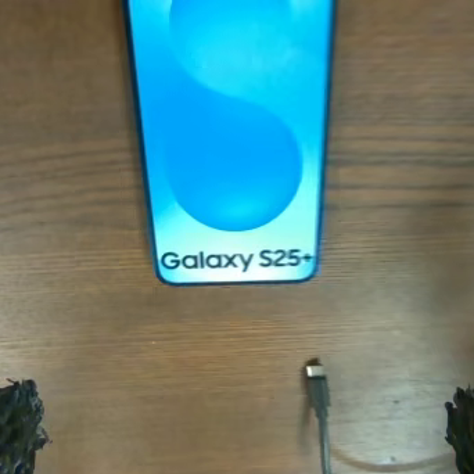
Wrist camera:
The distance separating the phone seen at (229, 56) from the fingertips is 5.0 inches.
